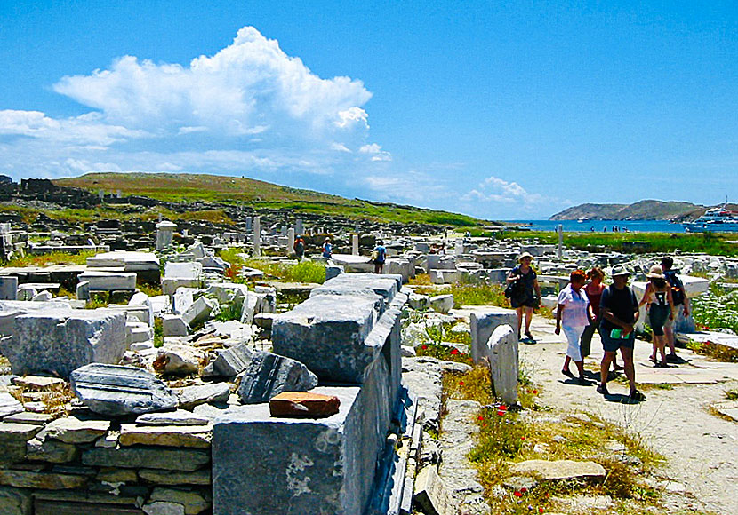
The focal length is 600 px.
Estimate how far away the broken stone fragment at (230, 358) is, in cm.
452.3
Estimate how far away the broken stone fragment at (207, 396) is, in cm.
375.3
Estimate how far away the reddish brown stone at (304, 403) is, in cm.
287.7
